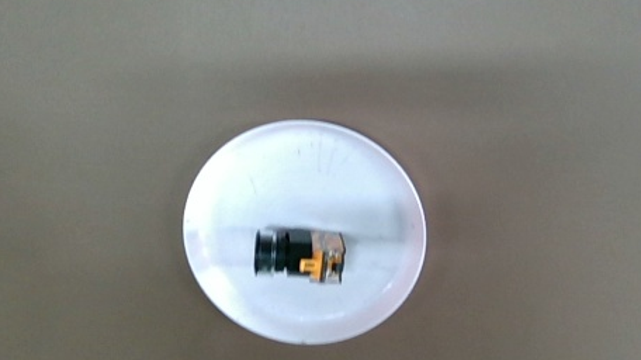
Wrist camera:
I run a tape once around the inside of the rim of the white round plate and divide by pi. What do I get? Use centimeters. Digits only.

17.5

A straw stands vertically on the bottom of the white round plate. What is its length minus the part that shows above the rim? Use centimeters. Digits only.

1.4

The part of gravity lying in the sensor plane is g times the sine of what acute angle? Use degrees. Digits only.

18

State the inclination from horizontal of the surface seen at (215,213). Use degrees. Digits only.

16

